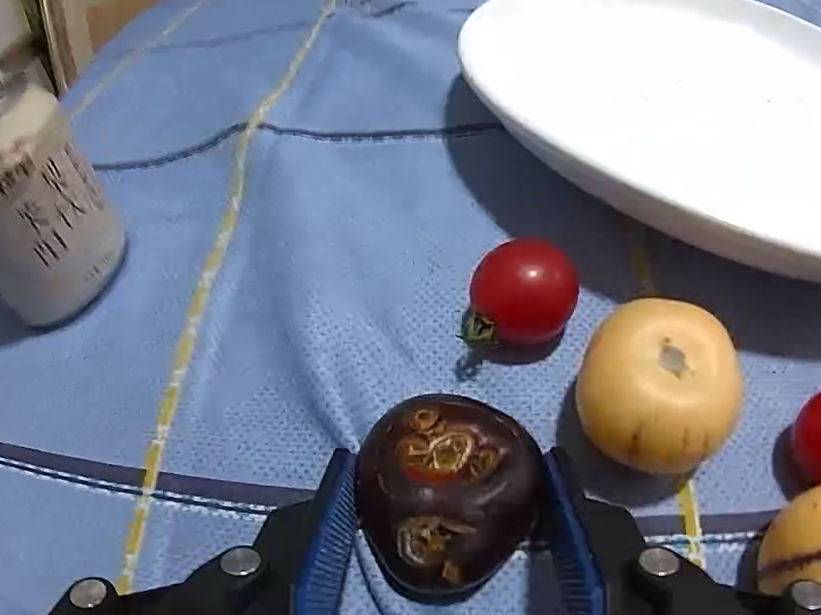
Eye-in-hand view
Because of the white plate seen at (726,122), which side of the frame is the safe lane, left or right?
left
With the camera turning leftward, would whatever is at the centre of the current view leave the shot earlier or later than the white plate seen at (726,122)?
later
